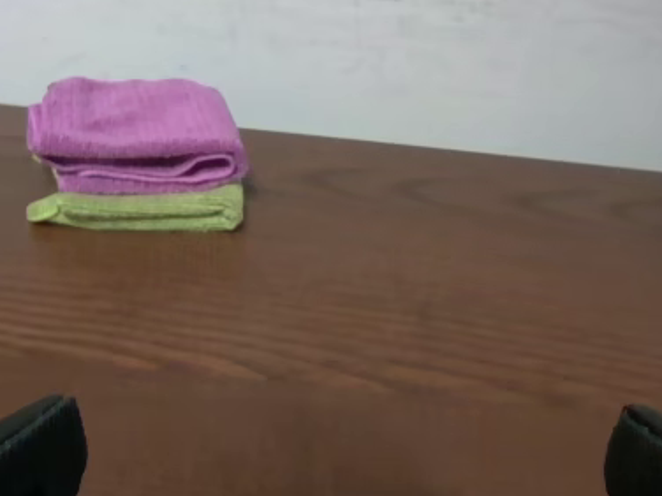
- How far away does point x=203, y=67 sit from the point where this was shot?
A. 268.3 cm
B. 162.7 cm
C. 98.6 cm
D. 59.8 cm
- D
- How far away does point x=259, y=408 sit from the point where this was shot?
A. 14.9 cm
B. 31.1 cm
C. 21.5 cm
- B
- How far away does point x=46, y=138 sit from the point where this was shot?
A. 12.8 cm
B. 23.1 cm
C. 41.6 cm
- C
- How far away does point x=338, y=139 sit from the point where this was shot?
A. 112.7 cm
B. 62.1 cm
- B
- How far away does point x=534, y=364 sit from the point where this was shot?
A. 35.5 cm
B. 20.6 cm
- A
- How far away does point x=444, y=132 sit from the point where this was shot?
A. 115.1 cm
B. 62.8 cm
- B
